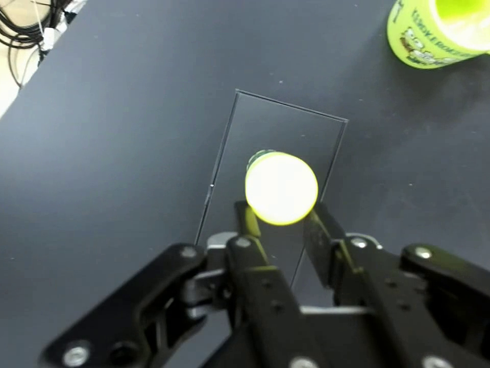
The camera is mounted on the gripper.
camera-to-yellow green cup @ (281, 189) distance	6 inches.
